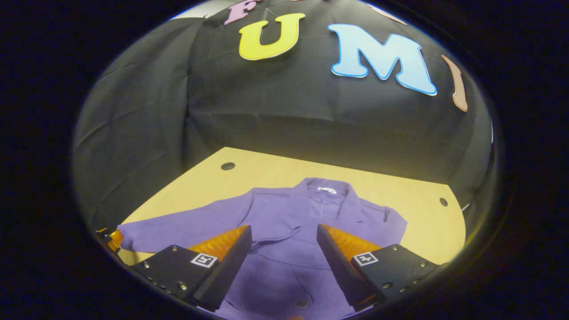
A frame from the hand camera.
farther from camera (pixel [350, 211] vs pixel [275, 73]): pixel [275, 73]
dist pixel [322, 92] to pixel [275, 73]: 18.9cm
range to pixel [354, 139]: 42.0cm
distance pixel [350, 211] to pixel [202, 139]: 77.4cm
